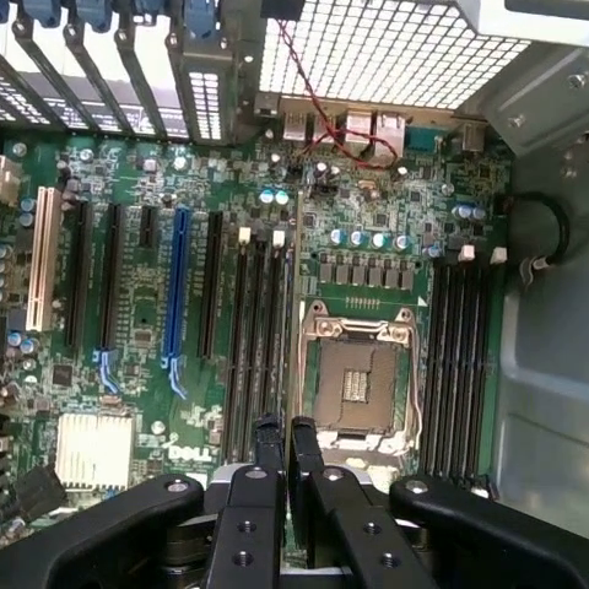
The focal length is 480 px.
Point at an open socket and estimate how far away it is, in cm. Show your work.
Pixel: (358, 379)
Endpoints: (354, 456), (364, 320)
Span in pixels = √((364 − 354)² + (456 − 320)²) = 136 px
Physical span ≈ 8.4 cm
Depth = focal length × physical span / span in pixels = 480 × 8.4 / 136 = 29.6 cm
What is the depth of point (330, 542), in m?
0.091
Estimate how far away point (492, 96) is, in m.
0.244
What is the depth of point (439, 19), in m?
0.172
